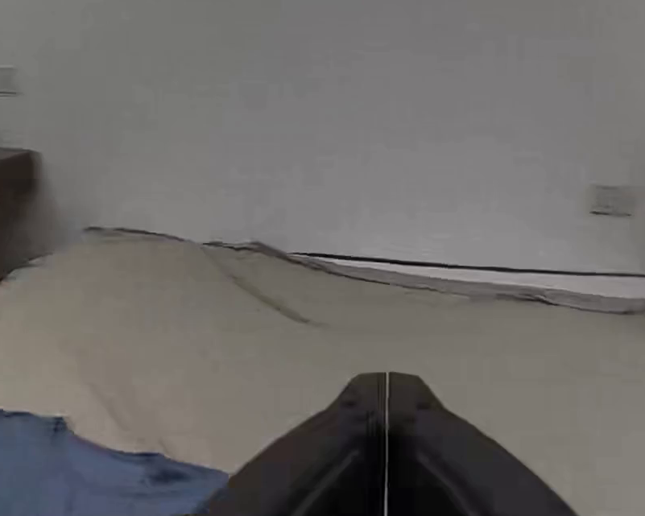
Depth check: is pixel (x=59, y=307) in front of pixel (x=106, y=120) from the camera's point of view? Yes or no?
Yes
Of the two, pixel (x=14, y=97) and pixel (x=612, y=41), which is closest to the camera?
Pixel (x=612, y=41)
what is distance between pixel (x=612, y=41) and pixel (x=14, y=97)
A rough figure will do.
2.0 metres
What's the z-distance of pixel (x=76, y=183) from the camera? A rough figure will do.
1.5 metres
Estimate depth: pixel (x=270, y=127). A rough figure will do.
1.3 metres
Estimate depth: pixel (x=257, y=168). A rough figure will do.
1.4 metres
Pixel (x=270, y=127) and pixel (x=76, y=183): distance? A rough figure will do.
0.7 metres
